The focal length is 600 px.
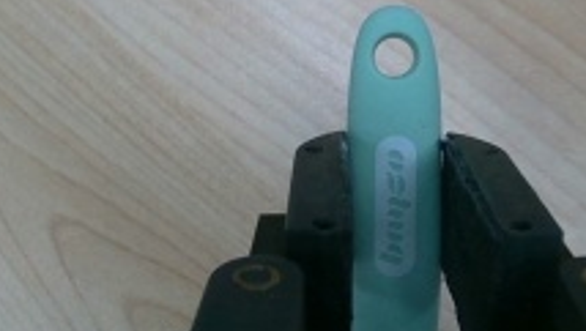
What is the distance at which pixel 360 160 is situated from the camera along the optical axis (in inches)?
3.99

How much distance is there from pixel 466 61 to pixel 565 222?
0.05 meters

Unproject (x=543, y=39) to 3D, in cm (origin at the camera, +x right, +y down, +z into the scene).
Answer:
(6.6, -3.3, 14.9)

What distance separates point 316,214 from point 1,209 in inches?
4.33

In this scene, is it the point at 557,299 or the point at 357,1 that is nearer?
the point at 557,299

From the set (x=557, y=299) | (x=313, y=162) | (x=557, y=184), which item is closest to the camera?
(x=557, y=299)

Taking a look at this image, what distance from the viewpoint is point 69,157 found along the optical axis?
15.8 cm

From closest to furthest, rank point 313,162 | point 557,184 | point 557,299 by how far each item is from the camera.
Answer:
point 557,299 → point 313,162 → point 557,184

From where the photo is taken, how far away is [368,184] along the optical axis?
0.10 m

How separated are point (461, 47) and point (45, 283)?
12.1 centimetres

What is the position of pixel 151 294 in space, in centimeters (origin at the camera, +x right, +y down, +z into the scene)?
(-3.4, 3.2, 15.2)

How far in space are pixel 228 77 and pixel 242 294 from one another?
9.6 cm

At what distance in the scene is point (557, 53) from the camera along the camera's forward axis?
14.9 cm

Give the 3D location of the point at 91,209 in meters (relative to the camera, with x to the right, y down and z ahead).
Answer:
(-0.050, 0.011, 0.156)

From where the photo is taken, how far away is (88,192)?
157 mm

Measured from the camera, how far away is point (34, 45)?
0.534 feet

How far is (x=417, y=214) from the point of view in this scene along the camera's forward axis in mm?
101

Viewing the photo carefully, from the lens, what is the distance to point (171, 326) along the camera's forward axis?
0.15 meters

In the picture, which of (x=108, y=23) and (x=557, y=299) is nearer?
(x=557, y=299)

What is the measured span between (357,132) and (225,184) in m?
0.06

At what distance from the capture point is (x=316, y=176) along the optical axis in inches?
3.56

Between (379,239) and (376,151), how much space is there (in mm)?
16
